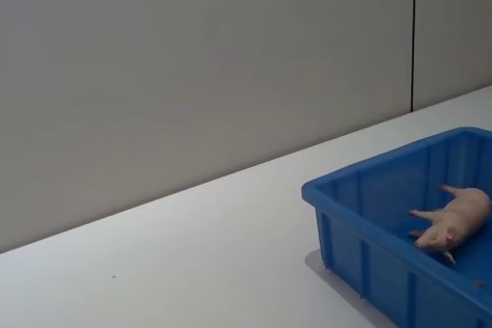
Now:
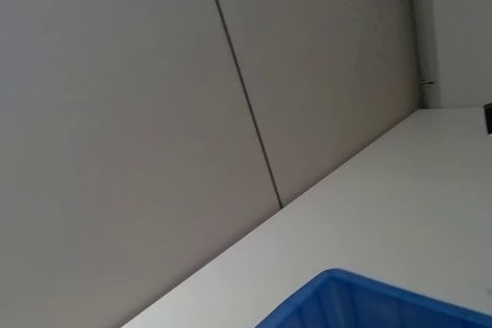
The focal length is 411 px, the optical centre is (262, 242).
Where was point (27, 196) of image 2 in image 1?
[210, 21]
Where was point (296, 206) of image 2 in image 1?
[432, 109]
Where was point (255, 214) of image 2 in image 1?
[387, 109]
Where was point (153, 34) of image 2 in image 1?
out of view
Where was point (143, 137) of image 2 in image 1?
out of view
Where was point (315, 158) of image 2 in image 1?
[460, 72]
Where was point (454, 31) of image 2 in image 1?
out of view
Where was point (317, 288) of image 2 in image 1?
[450, 138]
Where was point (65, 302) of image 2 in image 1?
[212, 128]
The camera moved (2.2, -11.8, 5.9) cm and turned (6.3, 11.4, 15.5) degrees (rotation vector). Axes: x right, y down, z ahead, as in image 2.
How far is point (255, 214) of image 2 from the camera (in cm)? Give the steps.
Match in image 1: (387, 109)
Lens distortion: small
Without the rotation = (387, 109) rotated by (-6.3, -11.4, -15.5) degrees = (269, 144)
Disparity in y = 144 - 214 = -70 px
Pixels from centre = 144 - 242 = -98 px
Depth = (focal length * move down - pixels from centre * move ahead) / disparity = (411 * (-11.8) - (-98) * 5.9) / (-70) = (-4849.8 - (-578.2)) / (-70) = -4271.6 / (-70) = 61.0 cm
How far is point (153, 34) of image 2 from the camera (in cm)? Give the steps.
Match in image 1: out of view, so can't triangulate
Depth by eye ~ 45.2 cm
